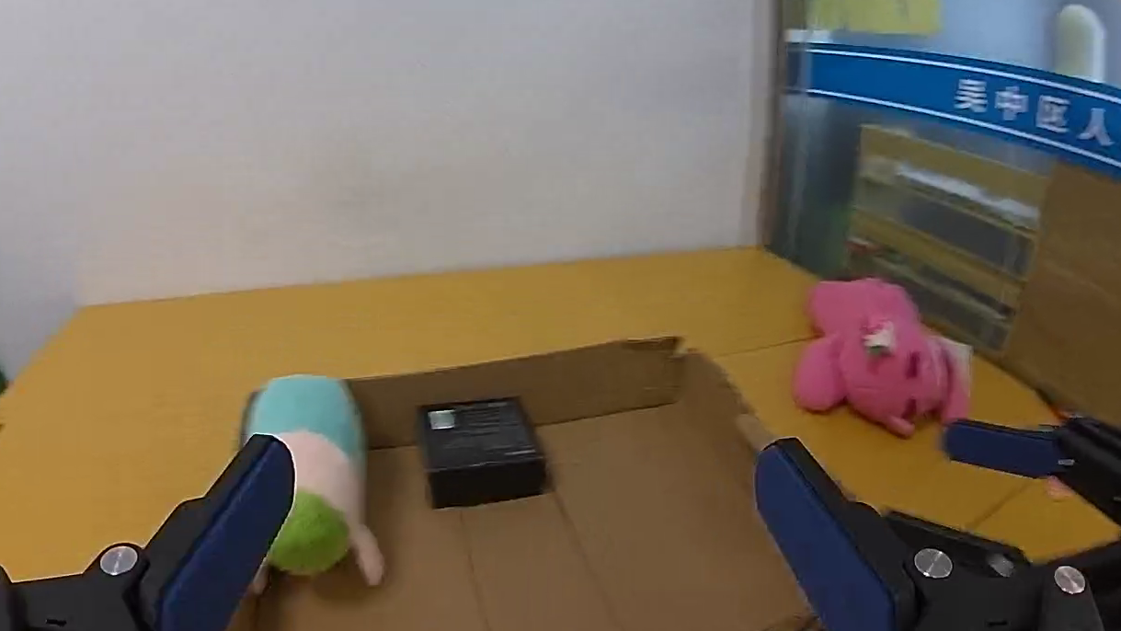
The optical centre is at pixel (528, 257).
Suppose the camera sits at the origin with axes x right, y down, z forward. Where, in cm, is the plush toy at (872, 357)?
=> [37.8, 8.8, 52.7]
